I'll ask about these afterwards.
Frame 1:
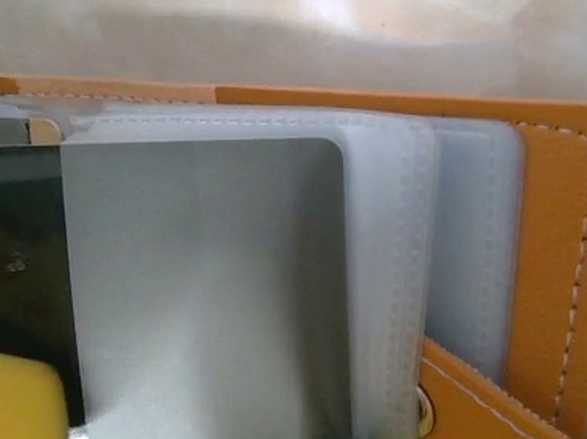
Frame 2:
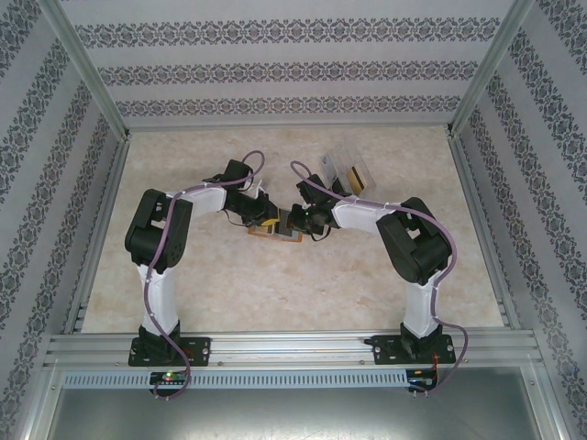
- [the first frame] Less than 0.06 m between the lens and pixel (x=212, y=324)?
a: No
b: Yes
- a
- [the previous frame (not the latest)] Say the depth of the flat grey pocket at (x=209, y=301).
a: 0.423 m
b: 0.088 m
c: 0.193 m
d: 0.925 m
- b
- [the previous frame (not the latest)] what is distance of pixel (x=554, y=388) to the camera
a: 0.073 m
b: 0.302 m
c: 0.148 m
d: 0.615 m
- a
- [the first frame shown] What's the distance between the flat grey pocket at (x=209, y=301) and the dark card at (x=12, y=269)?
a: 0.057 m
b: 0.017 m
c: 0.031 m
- c
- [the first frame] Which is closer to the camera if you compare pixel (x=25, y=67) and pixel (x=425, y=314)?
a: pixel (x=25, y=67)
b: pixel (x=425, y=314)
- b
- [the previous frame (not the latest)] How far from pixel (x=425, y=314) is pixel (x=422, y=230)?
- 0.012 m.
